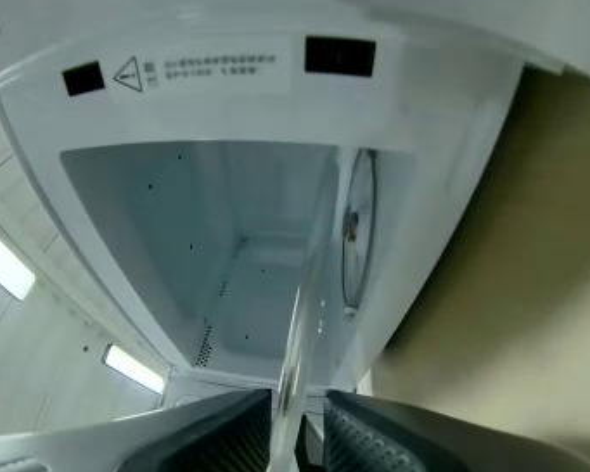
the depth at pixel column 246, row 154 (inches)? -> approximately 16.4 in
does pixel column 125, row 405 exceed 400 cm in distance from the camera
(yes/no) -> no
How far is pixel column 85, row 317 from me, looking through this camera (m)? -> approximately 2.087 m
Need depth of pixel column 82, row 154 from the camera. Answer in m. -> approximately 0.139 m
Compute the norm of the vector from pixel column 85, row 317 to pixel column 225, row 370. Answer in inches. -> approximately 107.5 in
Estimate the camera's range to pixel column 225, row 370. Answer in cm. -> approximately 30.3 cm
